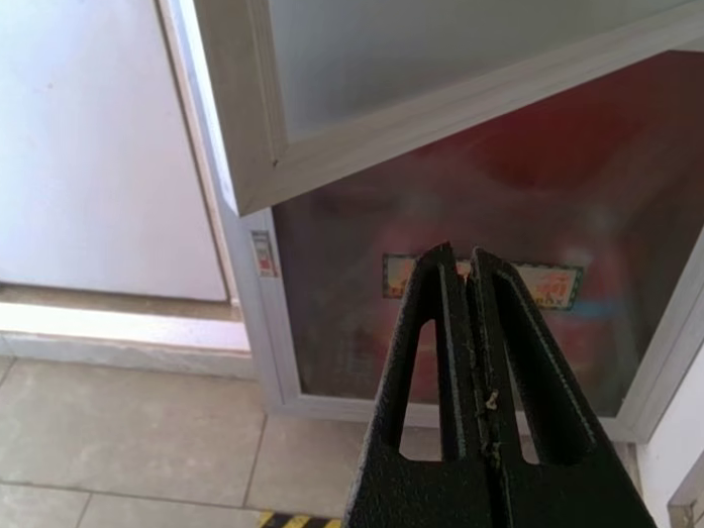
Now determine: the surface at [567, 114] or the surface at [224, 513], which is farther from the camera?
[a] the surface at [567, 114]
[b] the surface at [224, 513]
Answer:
[b]
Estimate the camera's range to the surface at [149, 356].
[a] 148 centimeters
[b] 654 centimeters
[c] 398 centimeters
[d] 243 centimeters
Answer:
[a]
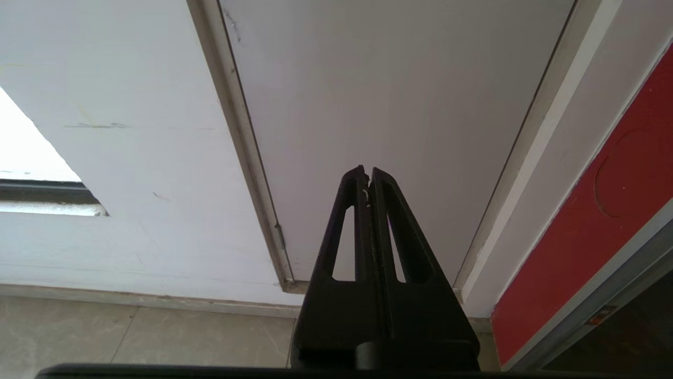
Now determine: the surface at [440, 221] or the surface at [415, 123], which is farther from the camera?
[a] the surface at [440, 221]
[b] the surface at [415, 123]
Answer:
[a]
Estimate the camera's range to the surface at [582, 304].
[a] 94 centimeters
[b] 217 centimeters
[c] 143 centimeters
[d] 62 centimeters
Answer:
[d]
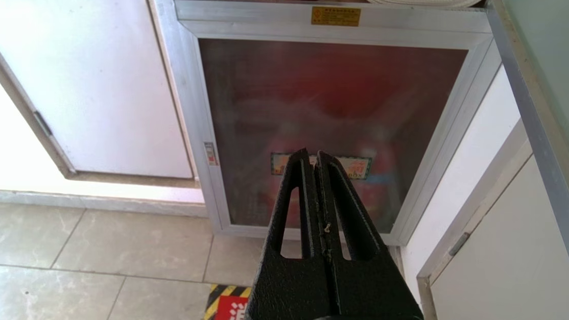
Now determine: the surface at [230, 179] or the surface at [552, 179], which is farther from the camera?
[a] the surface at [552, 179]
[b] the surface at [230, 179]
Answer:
[b]
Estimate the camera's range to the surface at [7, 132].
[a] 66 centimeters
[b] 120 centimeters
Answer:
[b]
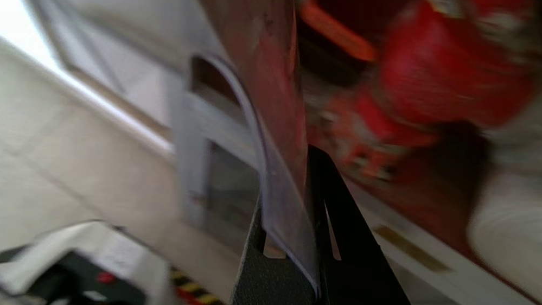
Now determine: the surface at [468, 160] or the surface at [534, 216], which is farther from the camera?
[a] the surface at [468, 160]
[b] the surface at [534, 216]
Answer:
[a]
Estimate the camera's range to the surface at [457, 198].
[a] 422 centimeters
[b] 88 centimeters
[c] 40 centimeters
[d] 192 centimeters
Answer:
[c]
